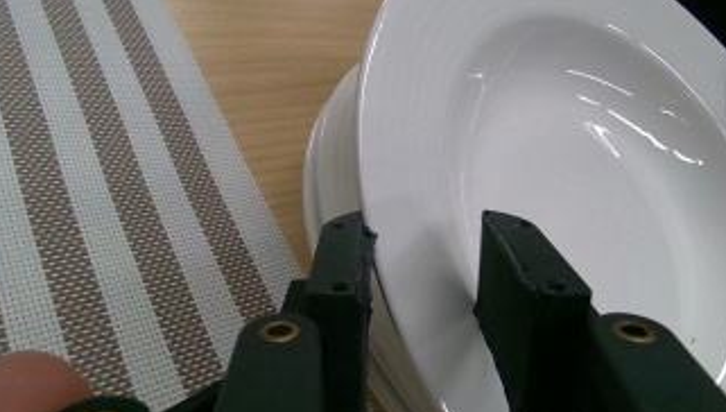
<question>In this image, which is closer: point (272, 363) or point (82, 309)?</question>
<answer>point (272, 363)</answer>
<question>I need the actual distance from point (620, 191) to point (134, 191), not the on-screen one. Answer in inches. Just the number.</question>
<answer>7.0</answer>
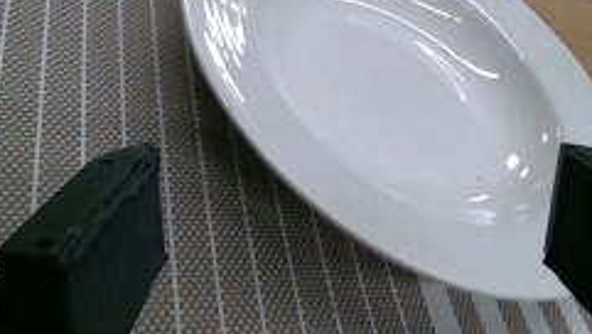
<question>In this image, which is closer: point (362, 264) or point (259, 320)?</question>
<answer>point (259, 320)</answer>
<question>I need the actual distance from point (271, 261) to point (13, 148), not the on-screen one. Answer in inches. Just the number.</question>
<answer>3.3</answer>
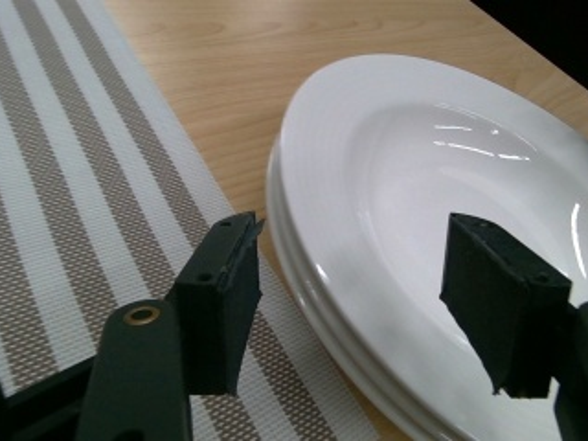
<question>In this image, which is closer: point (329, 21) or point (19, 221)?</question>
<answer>point (19, 221)</answer>
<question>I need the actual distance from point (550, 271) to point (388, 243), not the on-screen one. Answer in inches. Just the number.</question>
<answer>4.2</answer>
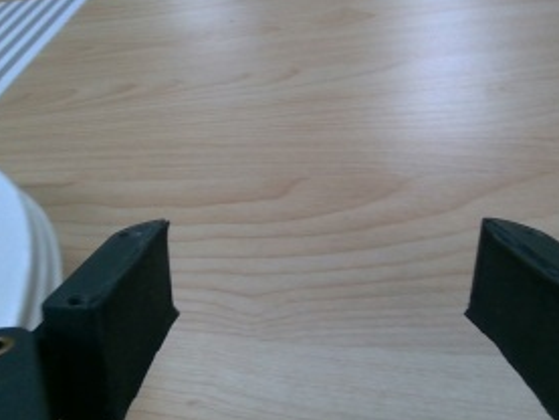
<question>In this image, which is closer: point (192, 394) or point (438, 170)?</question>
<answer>point (192, 394)</answer>
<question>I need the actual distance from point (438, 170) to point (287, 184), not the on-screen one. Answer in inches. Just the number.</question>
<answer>2.8</answer>
